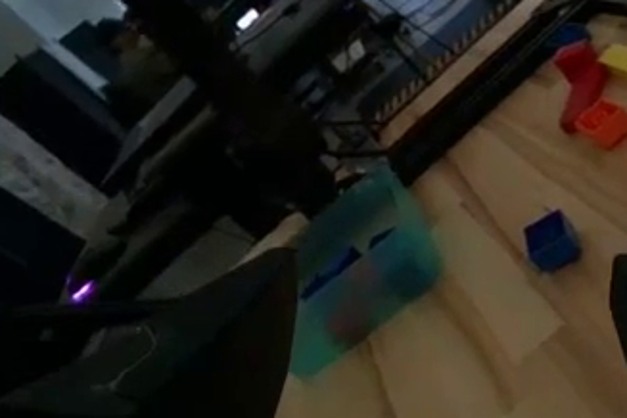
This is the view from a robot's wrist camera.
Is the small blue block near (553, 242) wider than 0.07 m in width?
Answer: no
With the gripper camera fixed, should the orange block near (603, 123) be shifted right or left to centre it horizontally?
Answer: left
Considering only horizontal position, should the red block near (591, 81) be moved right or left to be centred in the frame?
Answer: left
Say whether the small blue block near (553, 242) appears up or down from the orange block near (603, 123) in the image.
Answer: down
